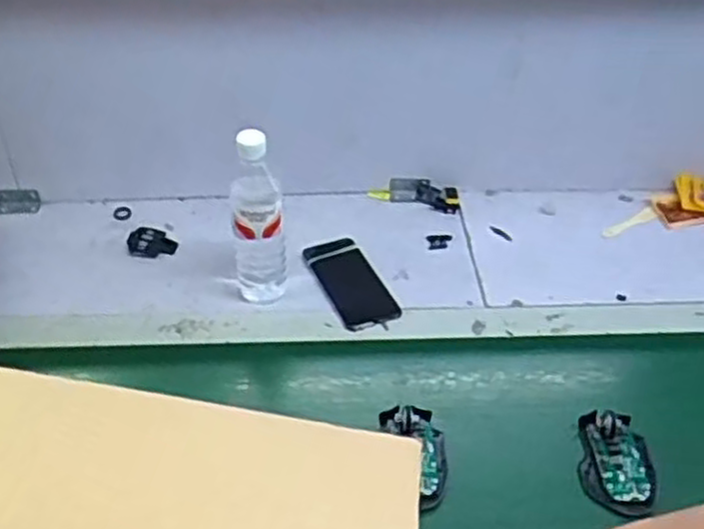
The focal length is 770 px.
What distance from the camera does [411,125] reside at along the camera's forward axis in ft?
3.54

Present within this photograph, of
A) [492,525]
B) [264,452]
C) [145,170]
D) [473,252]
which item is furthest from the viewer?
[145,170]

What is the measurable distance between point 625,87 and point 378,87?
0.34 metres

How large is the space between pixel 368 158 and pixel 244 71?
0.718 feet

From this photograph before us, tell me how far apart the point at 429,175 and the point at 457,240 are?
0.444 feet

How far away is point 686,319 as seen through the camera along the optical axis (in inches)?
36.82

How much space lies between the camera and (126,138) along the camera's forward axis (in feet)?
3.83

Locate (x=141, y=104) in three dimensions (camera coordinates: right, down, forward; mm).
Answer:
(-308, -233, 1123)

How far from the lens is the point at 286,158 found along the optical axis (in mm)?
1173

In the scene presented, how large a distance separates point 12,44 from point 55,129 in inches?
5.61

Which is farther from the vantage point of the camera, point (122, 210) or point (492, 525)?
point (122, 210)

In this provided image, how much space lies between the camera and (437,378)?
855 millimetres

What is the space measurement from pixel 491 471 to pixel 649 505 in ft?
0.50

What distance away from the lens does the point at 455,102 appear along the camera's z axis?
1.04 metres

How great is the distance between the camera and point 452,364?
0.88 metres

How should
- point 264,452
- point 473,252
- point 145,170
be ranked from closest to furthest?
1. point 264,452
2. point 473,252
3. point 145,170

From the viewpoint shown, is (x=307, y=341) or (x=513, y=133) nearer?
(x=307, y=341)

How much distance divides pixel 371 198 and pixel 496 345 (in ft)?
1.06

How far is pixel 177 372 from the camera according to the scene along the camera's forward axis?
86.8 cm

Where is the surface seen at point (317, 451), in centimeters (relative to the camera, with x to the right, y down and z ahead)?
(-2.5, 13.2, 54.2)

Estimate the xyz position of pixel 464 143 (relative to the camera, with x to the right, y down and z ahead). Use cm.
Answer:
(16.0, -17.2, 109.3)

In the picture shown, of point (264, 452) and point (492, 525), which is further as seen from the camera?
point (492, 525)

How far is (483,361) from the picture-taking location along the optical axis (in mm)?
880
